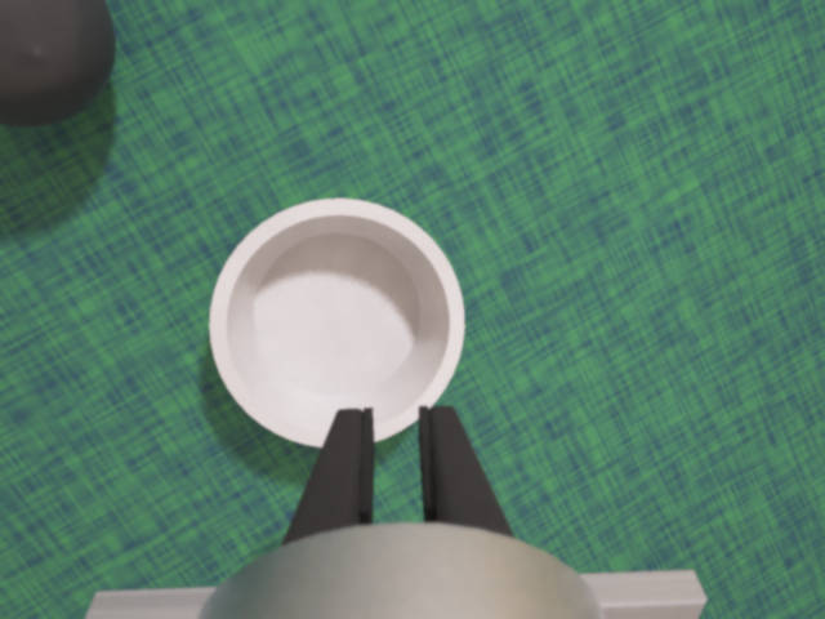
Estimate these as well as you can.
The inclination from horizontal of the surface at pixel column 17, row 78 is 50 degrees.
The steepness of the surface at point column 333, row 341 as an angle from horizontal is 0 degrees.
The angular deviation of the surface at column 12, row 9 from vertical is 67 degrees.
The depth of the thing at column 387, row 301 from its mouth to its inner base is 2.2 cm.
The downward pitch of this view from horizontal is 77 degrees.
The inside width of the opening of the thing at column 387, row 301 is 7.0 cm.
